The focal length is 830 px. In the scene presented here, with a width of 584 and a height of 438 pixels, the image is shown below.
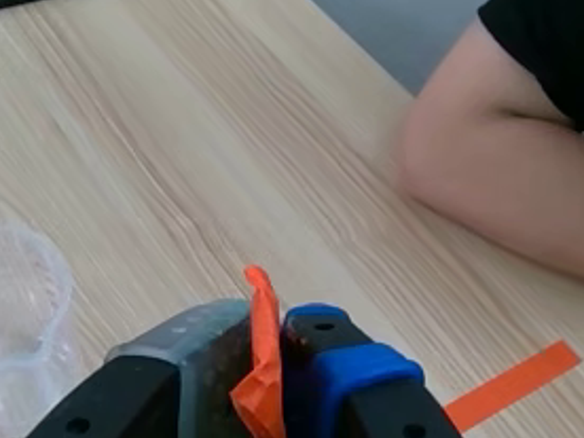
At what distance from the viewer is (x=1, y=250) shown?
0.45m

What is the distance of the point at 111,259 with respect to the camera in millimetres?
544

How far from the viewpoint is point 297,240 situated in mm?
562

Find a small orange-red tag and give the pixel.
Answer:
[263,369]

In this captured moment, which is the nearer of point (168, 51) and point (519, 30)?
point (519, 30)

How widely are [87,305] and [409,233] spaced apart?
0.712 ft

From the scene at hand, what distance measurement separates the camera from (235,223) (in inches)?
22.43

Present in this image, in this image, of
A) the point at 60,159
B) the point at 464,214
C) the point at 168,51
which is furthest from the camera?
the point at 168,51

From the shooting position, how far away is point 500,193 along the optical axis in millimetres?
527

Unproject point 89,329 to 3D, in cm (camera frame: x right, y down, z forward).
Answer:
(-12.1, 6.7, 50.5)

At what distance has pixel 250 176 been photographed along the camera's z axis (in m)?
0.60

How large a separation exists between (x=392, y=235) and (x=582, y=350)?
0.15m

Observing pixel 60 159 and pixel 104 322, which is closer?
pixel 104 322

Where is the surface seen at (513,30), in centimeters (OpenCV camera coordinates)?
(13.8, -11.6, 52.2)

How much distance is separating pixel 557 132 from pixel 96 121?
33.1 centimetres

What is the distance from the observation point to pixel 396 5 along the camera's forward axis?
3.054 ft

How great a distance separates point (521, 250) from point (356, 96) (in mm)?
198

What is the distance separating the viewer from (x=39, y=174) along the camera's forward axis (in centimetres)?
59.4
